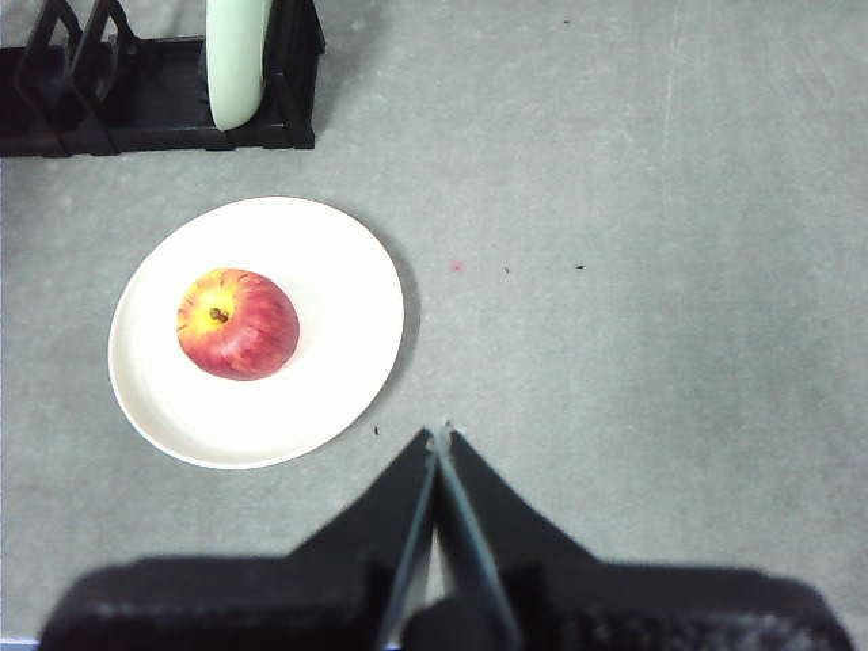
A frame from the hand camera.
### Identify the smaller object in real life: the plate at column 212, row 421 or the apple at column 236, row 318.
The apple.

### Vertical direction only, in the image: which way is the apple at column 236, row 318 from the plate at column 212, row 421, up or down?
Up.

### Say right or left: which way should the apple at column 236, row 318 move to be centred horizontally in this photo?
Right.

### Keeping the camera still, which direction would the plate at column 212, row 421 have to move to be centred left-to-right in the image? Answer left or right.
Right.

